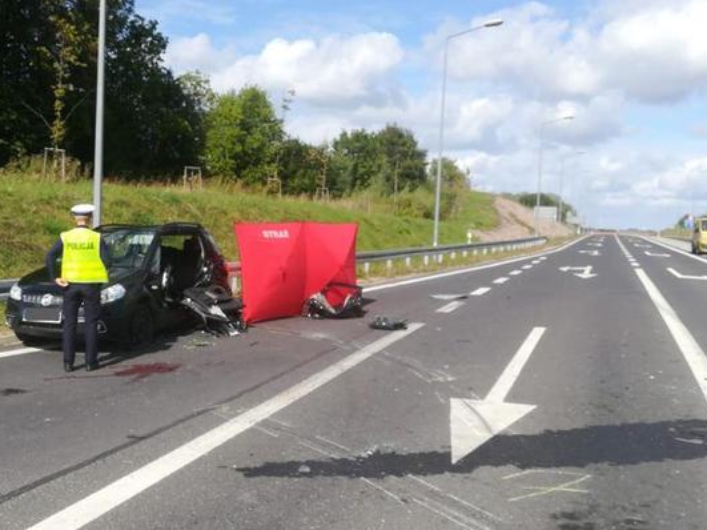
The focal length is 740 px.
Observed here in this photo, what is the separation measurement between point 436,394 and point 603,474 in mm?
2295

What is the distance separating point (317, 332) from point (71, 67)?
97.2 ft

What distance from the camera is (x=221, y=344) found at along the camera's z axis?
9462mm

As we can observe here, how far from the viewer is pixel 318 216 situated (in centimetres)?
3487

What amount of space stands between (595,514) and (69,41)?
34.3 m

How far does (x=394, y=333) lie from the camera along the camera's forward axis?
10.8 m

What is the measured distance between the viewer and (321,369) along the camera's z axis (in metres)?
8.00

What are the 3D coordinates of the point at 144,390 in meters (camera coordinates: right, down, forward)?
(-1.91, 1.15, 6.76)

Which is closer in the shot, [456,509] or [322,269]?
[456,509]

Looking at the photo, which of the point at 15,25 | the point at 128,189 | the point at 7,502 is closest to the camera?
the point at 7,502

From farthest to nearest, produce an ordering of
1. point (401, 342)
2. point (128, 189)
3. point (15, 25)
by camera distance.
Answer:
point (15, 25) → point (128, 189) → point (401, 342)

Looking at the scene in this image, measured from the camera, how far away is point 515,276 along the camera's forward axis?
2367cm

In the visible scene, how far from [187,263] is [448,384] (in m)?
4.83

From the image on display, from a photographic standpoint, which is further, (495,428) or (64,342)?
(64,342)

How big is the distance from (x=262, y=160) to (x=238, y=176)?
228 centimetres

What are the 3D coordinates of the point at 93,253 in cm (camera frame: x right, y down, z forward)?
(-268, -12, 763)

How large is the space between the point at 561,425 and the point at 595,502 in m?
1.71

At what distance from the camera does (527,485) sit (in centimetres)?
455

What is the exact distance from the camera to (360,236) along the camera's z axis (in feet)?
117

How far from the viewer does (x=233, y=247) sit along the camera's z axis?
23.9 metres

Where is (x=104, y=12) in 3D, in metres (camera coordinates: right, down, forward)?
(-4.44, -4.50, 13.23)

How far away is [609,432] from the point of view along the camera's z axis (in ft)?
19.1
